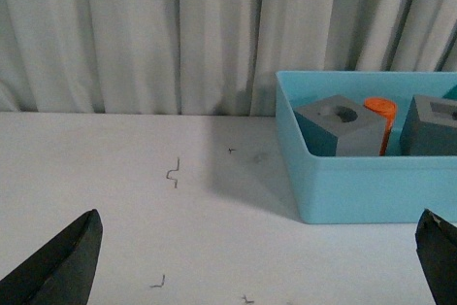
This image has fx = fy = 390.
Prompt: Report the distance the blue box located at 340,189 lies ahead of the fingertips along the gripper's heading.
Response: 26.2 centimeters

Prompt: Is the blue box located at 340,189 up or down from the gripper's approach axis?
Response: down

